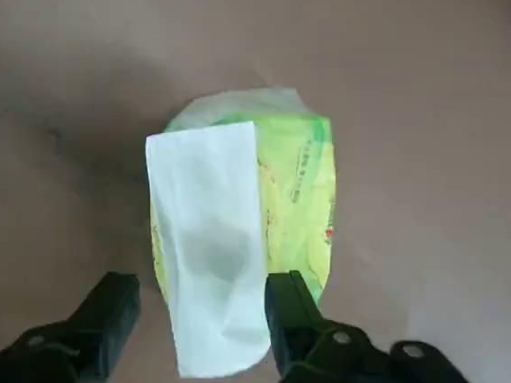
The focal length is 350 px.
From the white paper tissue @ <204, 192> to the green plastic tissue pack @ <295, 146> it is five centimetres.
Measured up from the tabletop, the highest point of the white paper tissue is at seven centimetres.
